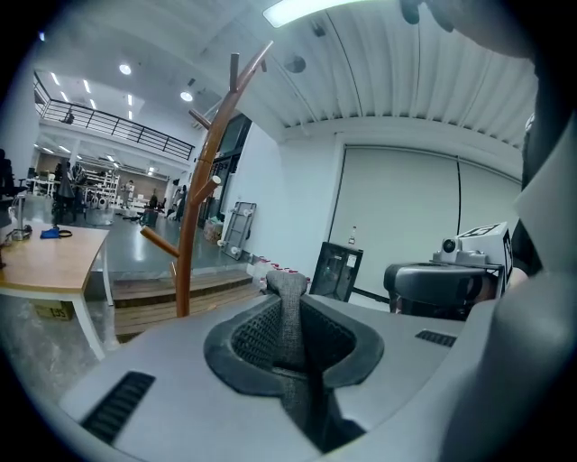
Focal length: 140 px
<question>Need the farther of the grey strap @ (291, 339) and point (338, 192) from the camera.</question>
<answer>Point (338, 192)</answer>
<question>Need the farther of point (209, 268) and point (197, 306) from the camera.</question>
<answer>Point (209, 268)</answer>
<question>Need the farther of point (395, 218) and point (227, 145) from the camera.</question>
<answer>Point (227, 145)</answer>
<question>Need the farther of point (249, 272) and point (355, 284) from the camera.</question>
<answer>Point (249, 272)</answer>
